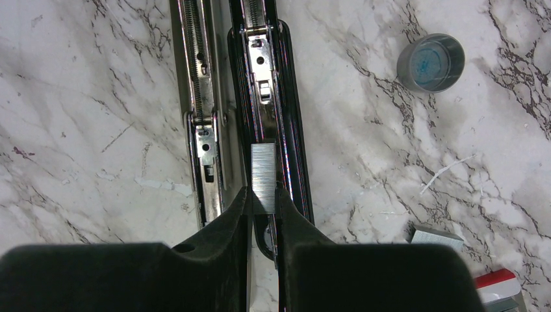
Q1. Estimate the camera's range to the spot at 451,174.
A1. 188 mm

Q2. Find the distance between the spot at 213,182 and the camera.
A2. 167 mm

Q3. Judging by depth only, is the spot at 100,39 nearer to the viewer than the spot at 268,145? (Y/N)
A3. N

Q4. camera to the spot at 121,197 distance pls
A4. 197 mm

